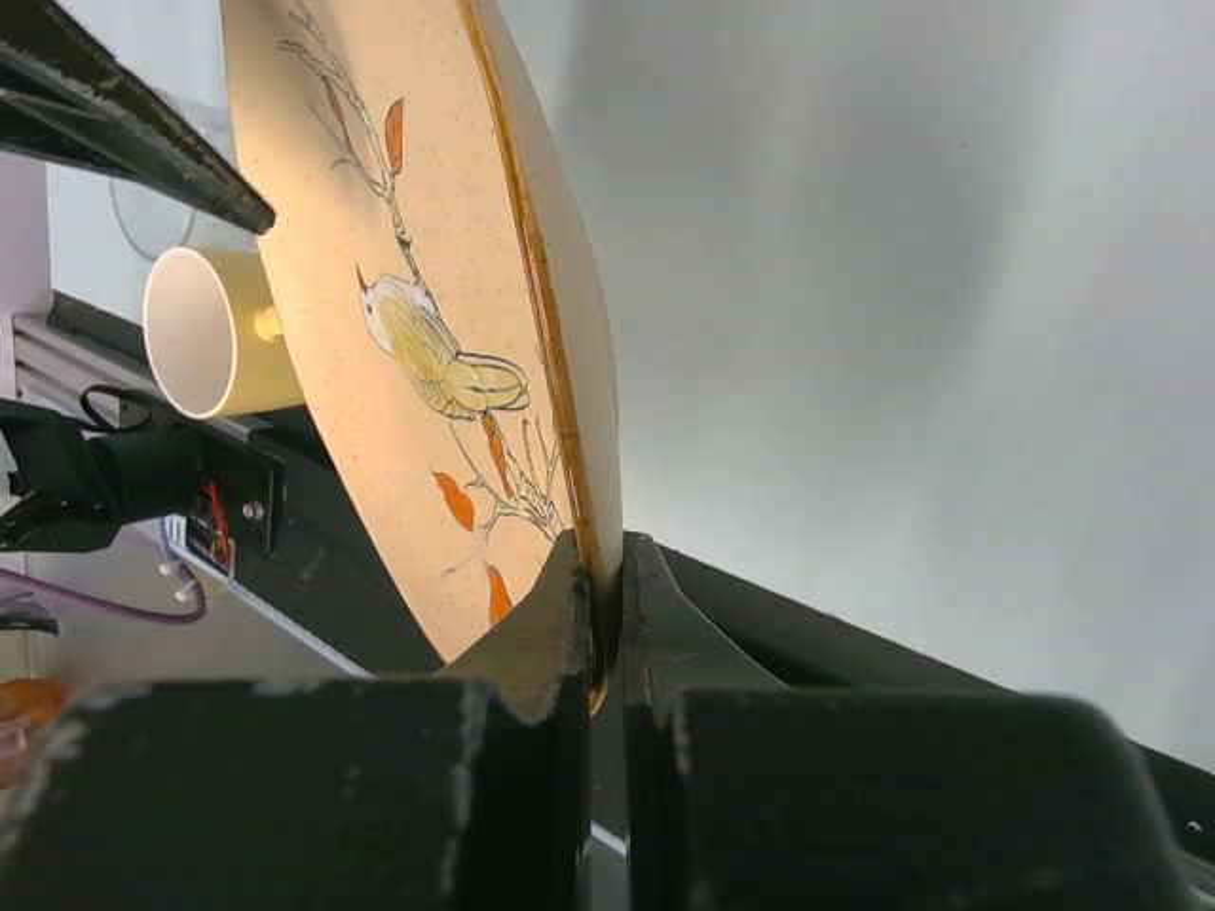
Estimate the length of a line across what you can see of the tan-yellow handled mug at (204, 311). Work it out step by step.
True span ≈ 8.0 cm
Edge pixels: (185, 248), (237, 415)
Apparent span = sqrt((237 - 185)^2 + (415 - 248)^2) = 175 px
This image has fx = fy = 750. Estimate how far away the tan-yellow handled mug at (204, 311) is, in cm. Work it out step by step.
Distance from the camera = focal length * true span / apparent span = 750 * 8.0 / 175 = 34.3 cm
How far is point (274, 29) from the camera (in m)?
0.191
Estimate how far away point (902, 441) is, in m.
0.279
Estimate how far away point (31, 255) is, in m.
0.669
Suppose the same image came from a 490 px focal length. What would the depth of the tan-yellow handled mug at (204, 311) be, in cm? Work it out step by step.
Distance from the camera = focal length * true span / apparent span = 490 * 8.0 / 175 = 22.4 cm
